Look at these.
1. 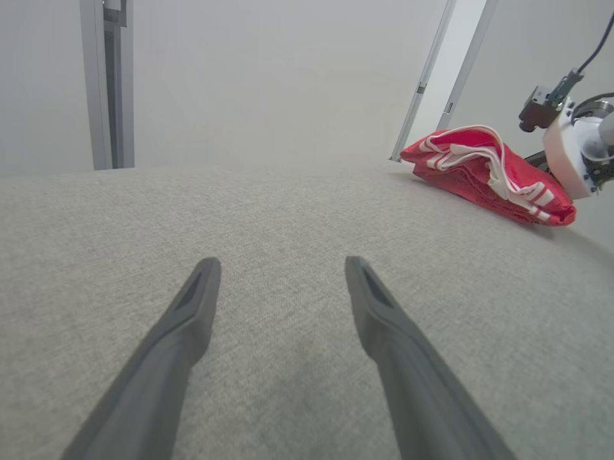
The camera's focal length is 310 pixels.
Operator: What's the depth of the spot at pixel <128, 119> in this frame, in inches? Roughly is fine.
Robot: 19 inches
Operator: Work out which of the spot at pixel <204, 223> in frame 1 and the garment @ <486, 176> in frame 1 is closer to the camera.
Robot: the spot at pixel <204, 223> in frame 1
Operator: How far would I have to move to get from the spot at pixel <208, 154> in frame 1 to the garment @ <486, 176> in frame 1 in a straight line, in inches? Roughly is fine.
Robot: 19 inches
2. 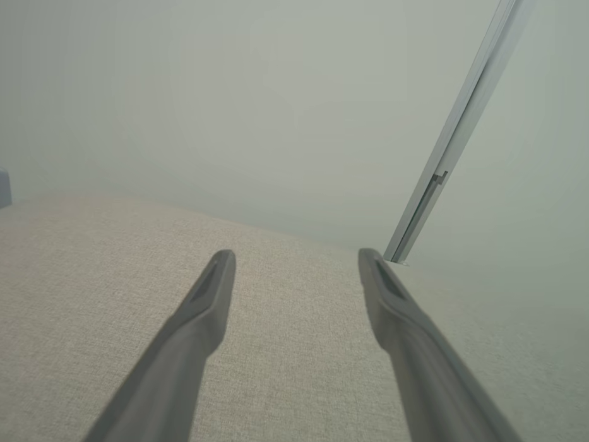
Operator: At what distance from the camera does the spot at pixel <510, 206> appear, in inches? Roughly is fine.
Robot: 31 inches
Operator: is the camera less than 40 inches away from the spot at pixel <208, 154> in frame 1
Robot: yes
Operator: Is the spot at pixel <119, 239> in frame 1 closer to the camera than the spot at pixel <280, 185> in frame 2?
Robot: yes
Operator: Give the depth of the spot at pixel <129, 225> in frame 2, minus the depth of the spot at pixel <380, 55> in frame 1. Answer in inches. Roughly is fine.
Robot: -16 inches
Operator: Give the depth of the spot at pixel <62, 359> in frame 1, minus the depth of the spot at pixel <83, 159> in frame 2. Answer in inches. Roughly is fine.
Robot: -24 inches
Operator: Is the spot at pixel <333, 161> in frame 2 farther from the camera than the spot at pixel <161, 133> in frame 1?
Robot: yes
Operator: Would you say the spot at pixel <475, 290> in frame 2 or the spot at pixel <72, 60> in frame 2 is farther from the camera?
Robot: the spot at pixel <72, 60> in frame 2
